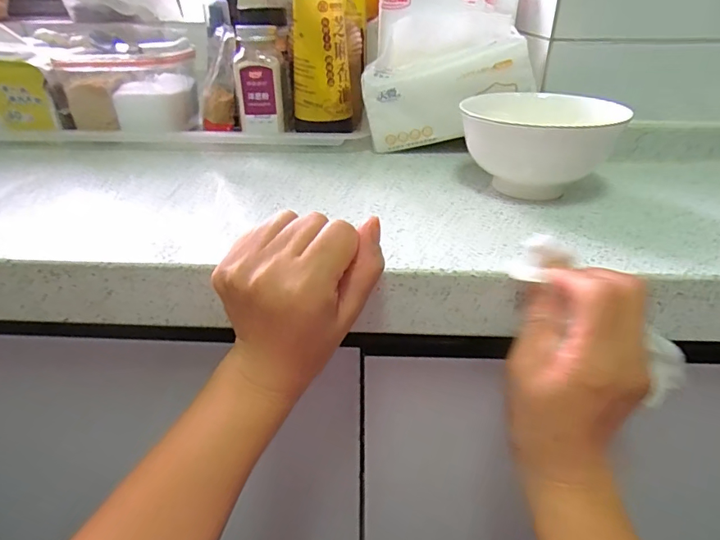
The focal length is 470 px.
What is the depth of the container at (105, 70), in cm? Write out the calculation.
Opposite edges: (32, 33), (195, 126)
Actual span: about 21.2 cm
Apparent span = sqrt((195 - 32)^2 + (126 - 33)^2) = 188 px
Depth = focal length * actual span / apparent span = 470 * 21.2 / 188 = 53.0 cm
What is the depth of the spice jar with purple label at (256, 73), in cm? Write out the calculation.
Opposite edges: (256, 25), (260, 134)
Actual span: about 11.6 cm
Apparent span = sqrt((260 - 256)^2 + (134 - 25)^2) = 109 px
Depth = focal length * actual span / apparent span = 470 * 11.6 / 109 = 50.0 cm
